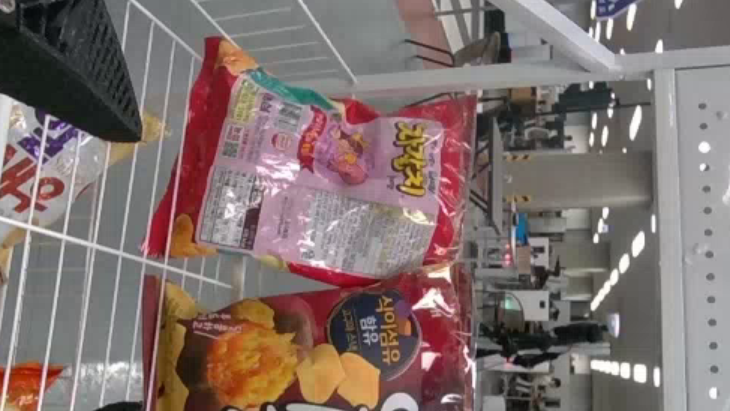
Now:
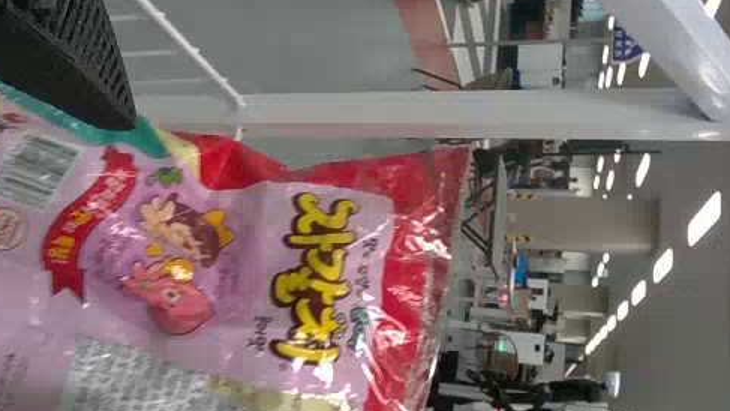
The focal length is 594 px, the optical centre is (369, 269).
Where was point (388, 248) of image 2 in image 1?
[442, 145]
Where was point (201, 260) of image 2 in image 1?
[356, 155]
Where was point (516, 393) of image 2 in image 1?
[523, 340]
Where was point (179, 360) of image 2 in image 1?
[355, 196]
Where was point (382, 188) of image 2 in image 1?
[435, 117]
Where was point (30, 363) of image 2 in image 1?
[294, 201]
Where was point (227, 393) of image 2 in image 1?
[377, 211]
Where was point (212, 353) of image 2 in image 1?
[370, 191]
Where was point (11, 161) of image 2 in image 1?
[279, 112]
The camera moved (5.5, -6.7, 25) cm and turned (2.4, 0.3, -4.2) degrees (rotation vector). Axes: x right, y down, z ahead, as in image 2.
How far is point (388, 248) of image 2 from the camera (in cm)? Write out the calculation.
Same point in image 1: (442, 145)
Lens distortion: small
With the camera's turn undone = (442, 145) rotated by (-2.4, -0.3, 4.2) degrees = (446, 176)
Parallax in y = 176 - 248 = -72 px
Pixels from centre = 176 - 269 = -93 px
Depth = (focal length · move down - pixels from centre · move ahead) / parallax = (594 · (-6.7) - (-93) · 25) / (-72) = (-3979.8 - (-2325)) / (-72) = -1654.8 / (-72) = 23.0 cm
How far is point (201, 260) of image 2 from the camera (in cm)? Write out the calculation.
Same point in image 1: (356, 155)
Lens distortion: small
With the camera's turn undone = (356, 155) rotated by (-2.4, -0.3, 4.2) degrees = (360, 180)
Parallax in x = 360 - 201 = 159 px
Pixels from centre = 360 - 369 = -9 px
Depth = (focal length · move right - pixels from centre · move ahead) / parallax = (594 · 5.5 - (-9) · 25) / 159 = (3267 - (-225)) / 159 = 3492 / 159 = 22.0 cm
